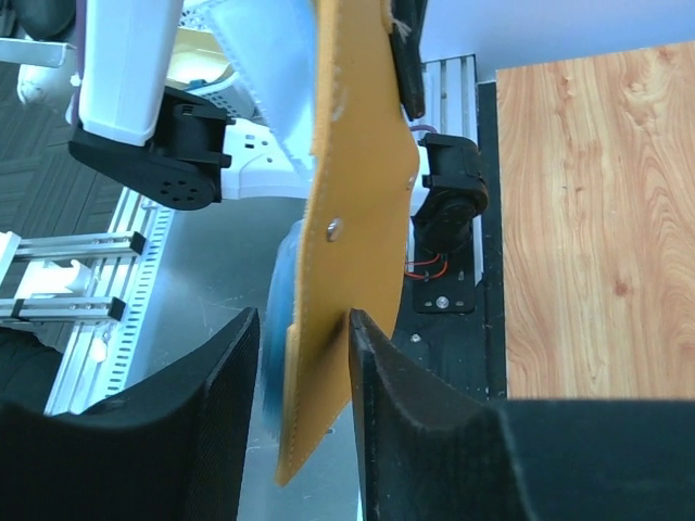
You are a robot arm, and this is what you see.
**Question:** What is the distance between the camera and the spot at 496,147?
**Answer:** Around 62.8 centimeters.

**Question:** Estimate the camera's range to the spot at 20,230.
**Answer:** Around 216.5 centimeters.

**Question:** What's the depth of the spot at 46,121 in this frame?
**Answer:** Around 255.3 centimeters.

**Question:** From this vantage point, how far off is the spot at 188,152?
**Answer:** Around 39.0 centimeters.

